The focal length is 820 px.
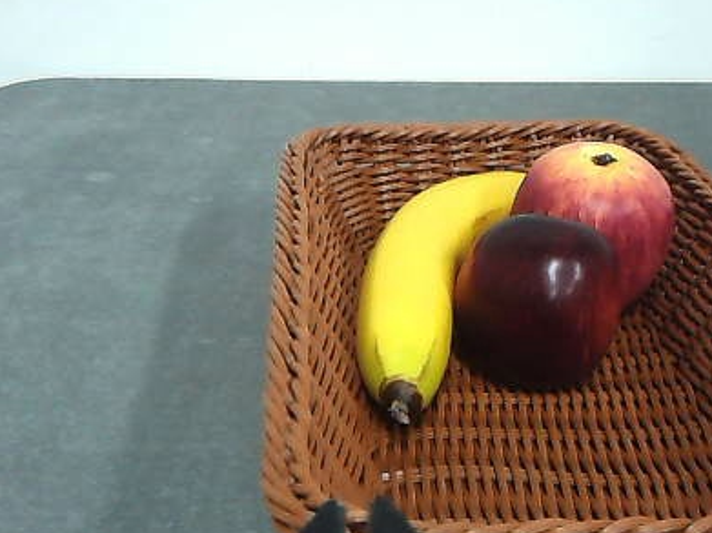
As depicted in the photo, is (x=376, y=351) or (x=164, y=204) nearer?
(x=376, y=351)

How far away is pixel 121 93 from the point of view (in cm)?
69.1

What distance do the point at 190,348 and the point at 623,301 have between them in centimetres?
18.9

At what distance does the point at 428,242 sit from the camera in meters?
0.35

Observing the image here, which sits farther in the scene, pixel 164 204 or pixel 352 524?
pixel 164 204

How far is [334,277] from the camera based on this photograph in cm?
34.5

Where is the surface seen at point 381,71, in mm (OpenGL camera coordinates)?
(22, 168, -731)

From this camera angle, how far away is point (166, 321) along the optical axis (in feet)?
1.26

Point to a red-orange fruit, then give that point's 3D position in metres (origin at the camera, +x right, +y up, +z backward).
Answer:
[601,197], at (0.100, 0.028, -0.339)

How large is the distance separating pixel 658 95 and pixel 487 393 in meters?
0.47

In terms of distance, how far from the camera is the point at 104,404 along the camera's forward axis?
12.97 inches

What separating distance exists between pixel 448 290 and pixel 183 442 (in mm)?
119

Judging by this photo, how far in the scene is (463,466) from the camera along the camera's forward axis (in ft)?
0.94

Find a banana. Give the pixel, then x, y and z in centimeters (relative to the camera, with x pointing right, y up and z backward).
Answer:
[417, 277], at (2.4, -0.4, -32.6)

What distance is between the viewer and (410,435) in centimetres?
30.0

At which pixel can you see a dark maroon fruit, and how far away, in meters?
(536, 295), 0.301 meters

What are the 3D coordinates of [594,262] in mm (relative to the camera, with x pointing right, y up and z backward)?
(88, 1, -305)

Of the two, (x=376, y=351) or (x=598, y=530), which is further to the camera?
(x=376, y=351)

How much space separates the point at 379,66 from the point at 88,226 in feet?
1.12

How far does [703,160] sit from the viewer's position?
1.892 feet
